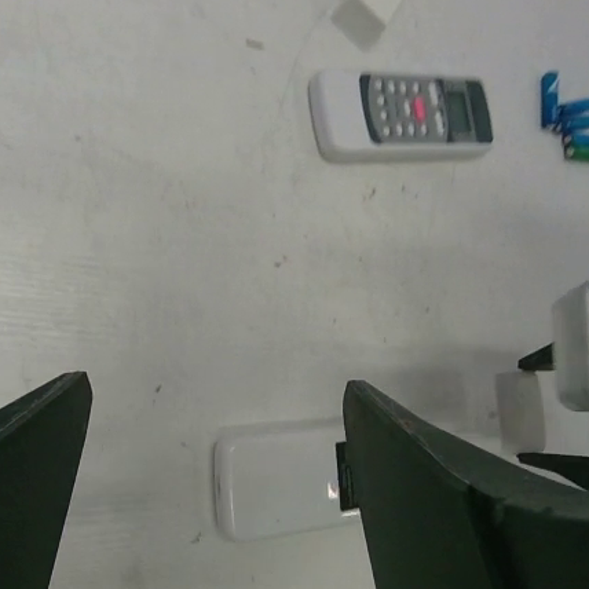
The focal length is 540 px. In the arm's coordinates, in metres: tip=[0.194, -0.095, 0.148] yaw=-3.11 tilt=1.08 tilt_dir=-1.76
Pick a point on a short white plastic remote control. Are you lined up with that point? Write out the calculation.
Short white plastic remote control: pixel (370, 117)
Where the gripper would land if lowered vertically: (124, 397)
Error right in the image ≈ 0.135 m
Error up in the image ≈ 0.169 m
Image right, in the arm's axes = (cos(yaw), sin(yaw)) = (cos(-3.11), sin(-3.11)) = (-1.000, -0.032)
Image up, in the arm's axes = (-sin(yaw), cos(yaw)) = (0.032, -1.000)
Move = error right × image right + error up × image up = 0.135 × (-1.000, -0.032) + 0.169 × (0.032, -1.000) = (-0.130, -0.173) m
Target = tip + move = (0.194, -0.095) + (-0.130, -0.173) = (0.064, -0.268) m
Length of the move = √((-0.130)² + (-0.173)²) = 0.216 m
Lined up (within 0.02 m)? 0.216 ≥ 0.02, so no
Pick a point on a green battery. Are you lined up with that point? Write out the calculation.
Green battery: pixel (582, 154)
Where the gripper would land if lowered vertically: (124, 397)
Error right in the image ≈ 0.335 m
Error up in the image ≈ 0.188 m
Image right, in the arm's axes = (cos(yaw), sin(yaw)) = (cos(-3.11), sin(-3.11)) = (-1.000, -0.032)
Image up, in the arm's axes = (-sin(yaw), cos(yaw)) = (0.032, -1.000)
Move = error right × image right + error up × image up = 0.335 × (-1.000, -0.032) + 0.188 × (0.032, -1.000) = (-0.329, -0.199) m
Target = tip + move = (0.194, -0.095) + (-0.329, -0.199) = (-0.135, -0.294) m
Length of the move = √((-0.329)² + (-0.199)²) = 0.385 m
Lined up (within 0.02 m)? 0.385 ≥ 0.02, so no
